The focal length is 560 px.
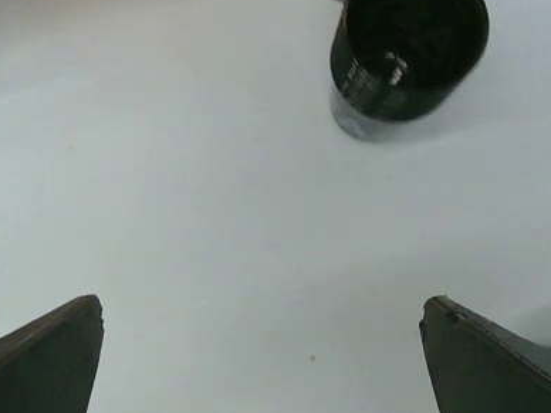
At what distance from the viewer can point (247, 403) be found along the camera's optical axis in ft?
1.418

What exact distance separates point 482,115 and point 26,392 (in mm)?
456

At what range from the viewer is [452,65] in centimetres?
38.4

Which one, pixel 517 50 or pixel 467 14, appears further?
pixel 517 50

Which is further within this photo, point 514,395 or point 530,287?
point 530,287

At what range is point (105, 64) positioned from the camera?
48.0 centimetres

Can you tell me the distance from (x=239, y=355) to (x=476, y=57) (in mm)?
275

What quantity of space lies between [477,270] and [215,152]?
23.8 cm

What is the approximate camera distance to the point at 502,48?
19.44 inches

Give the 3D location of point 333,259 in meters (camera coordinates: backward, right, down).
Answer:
(-0.456, 0.047, 0.043)

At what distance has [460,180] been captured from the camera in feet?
1.545

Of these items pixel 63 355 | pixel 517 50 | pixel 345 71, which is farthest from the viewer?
pixel 517 50

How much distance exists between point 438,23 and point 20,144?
34.2 cm

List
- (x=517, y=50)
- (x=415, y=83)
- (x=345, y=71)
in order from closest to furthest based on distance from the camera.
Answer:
1. (x=345, y=71)
2. (x=415, y=83)
3. (x=517, y=50)

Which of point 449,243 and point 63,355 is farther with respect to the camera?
point 449,243

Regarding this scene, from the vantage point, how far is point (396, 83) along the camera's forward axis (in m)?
0.434

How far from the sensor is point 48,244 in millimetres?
450

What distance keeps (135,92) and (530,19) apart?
0.350 m

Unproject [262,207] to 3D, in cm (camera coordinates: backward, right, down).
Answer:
(-46.2, -1.1, 0.2)

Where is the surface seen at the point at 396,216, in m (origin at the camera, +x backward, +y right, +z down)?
(-0.464, 0.100, 0.009)

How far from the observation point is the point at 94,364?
0.141 m

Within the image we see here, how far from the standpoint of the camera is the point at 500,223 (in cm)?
46.5

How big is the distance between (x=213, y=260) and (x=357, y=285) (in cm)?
11.9
